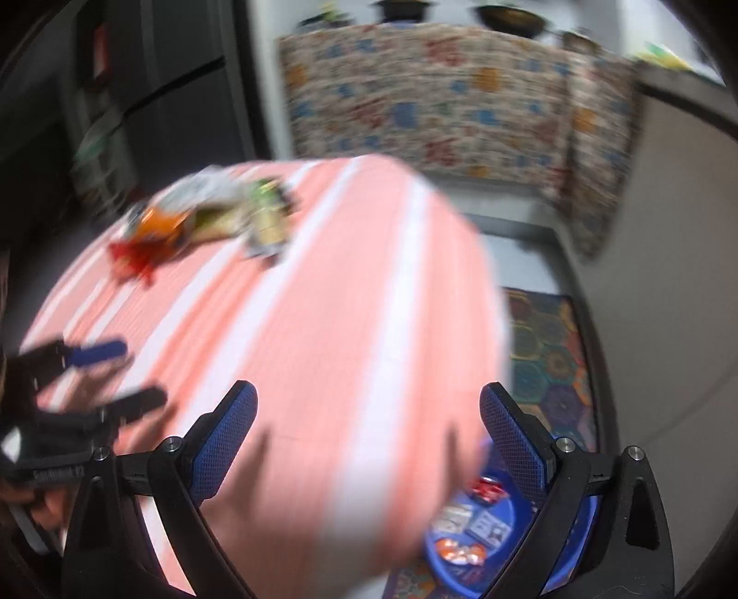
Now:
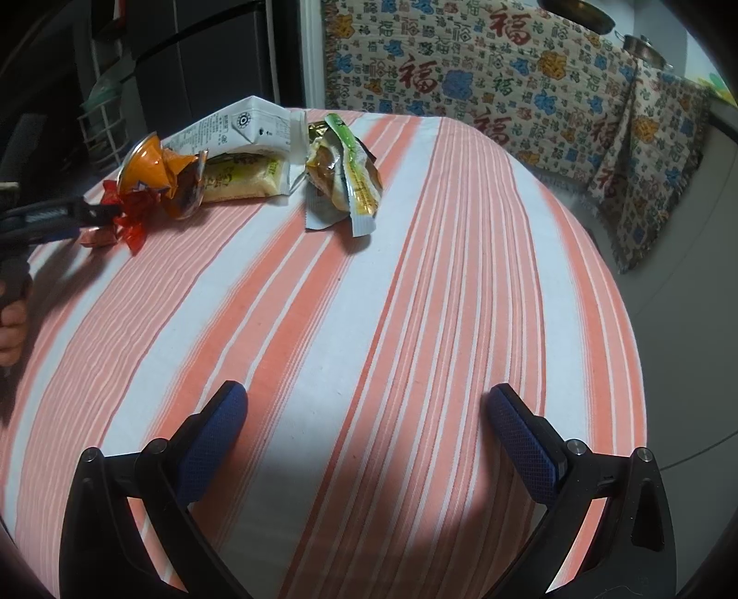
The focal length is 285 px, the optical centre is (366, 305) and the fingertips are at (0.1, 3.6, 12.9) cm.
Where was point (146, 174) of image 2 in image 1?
[154, 228]
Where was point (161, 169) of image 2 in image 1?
[165, 224]
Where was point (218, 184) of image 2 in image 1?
[195, 232]
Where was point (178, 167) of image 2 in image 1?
[176, 221]
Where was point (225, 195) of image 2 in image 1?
[201, 236]
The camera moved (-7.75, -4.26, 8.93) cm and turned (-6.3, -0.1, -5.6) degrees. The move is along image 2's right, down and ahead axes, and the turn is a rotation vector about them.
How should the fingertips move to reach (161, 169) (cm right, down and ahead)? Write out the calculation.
In image 1: (165, 224)
Lens distortion: too large to triangulate
Depth ≈ 13.3 cm
Right of the camera ≈ -13.2 cm
Down from the camera ≈ -8.8 cm
Offset = (right, down, depth) - fingertips = (-13.2, -8.8, 13.3) - (0.1, 3.6, 12.9) = (-13.3, -12.4, 0.4) cm
Is that point where the fingertips would close? no
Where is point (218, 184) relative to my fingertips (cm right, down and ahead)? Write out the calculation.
In image 1: (195, 232)
Lens distortion: too large to triangulate
Depth ≈ 17.8 cm
Right of the camera ≈ -11.0 cm
Down from the camera ≈ -9.0 cm
Offset = (right, down, depth) - fingertips = (-11.0, -9.0, 17.8) - (0.1, 3.6, 12.9) = (-11.1, -12.6, 4.9) cm
Is that point where the fingertips would close? no
